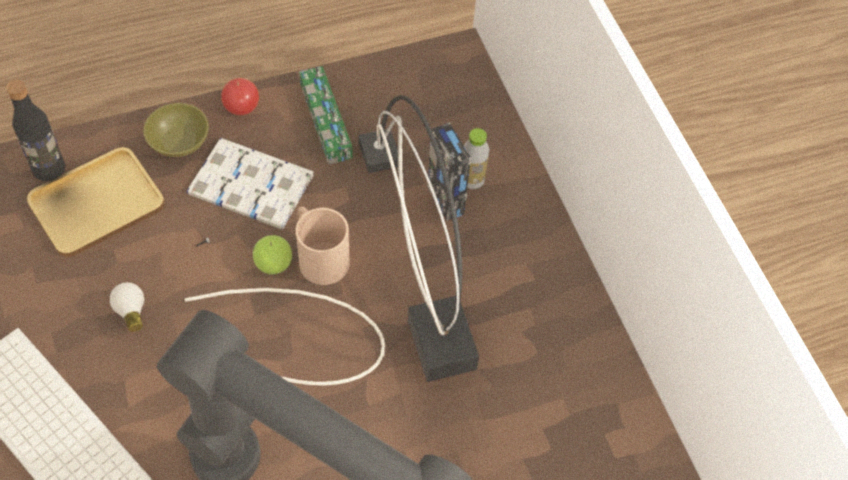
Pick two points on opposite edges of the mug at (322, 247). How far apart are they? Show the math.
Actual size: about 13.2 cm
Opposite edges: (322, 208), (322, 284)
Size in the image = 284 - 208 = 76 px
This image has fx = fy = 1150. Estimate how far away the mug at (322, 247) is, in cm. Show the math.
Depth = focal length * actual size / size in the image = 1150 * 13.2 / 76 = 199.7 cm
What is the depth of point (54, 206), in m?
2.058
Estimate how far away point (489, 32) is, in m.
2.251
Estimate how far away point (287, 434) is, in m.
1.468
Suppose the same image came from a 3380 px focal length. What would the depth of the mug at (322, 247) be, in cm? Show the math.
Depth = focal length * actual size / size in the image = 3380 * 13.2 / 76 = 587.1 cm
